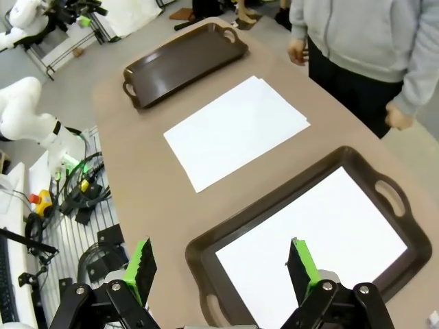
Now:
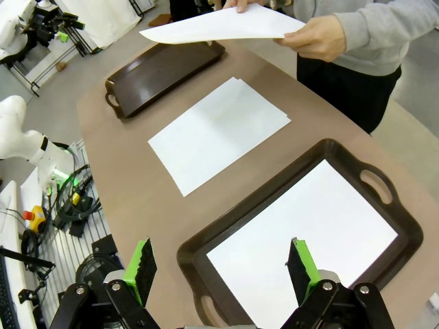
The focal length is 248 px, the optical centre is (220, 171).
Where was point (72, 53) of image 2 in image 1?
[90, 39]
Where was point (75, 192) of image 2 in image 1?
[85, 179]
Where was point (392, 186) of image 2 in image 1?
[406, 199]
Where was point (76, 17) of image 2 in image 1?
[99, 3]
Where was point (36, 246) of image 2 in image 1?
[40, 230]
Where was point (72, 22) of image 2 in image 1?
[95, 8]
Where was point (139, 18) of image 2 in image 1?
[160, 10]
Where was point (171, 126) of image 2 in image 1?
[189, 120]
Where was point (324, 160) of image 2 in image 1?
[341, 167]
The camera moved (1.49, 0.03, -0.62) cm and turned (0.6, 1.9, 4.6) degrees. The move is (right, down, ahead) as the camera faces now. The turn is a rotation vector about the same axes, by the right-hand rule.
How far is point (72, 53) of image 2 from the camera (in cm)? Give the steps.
In image 1: (90, 39)
Lens distortion: too large to triangulate
Depth ≈ 332.0 cm
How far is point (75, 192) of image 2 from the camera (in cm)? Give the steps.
In image 1: (85, 179)
Lens distortion: too large to triangulate
Depth ≈ 79.6 cm
